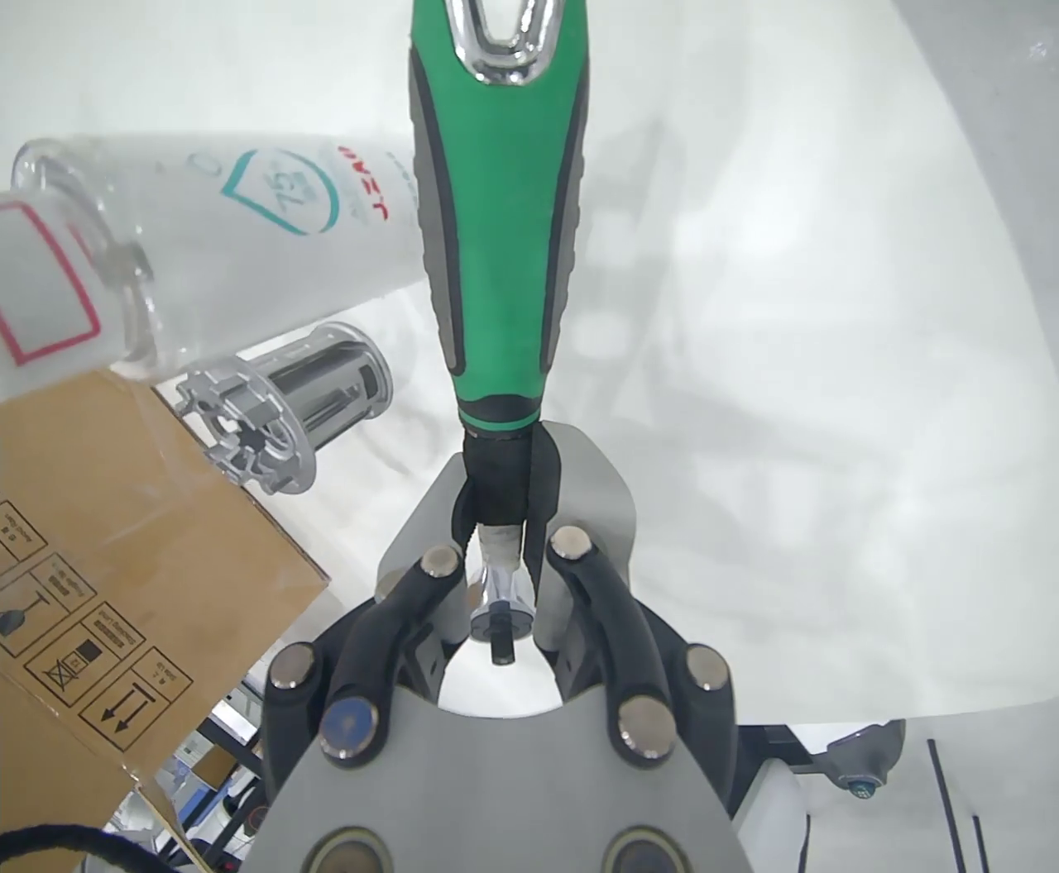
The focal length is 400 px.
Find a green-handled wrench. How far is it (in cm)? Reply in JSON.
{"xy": [498, 113], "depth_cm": 5.3}
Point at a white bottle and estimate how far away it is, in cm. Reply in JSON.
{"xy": [149, 255], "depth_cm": 5.3}
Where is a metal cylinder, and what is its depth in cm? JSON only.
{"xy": [270, 410], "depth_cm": 12.4}
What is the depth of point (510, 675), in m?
0.274
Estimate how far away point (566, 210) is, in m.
0.064
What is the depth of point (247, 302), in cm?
6.9
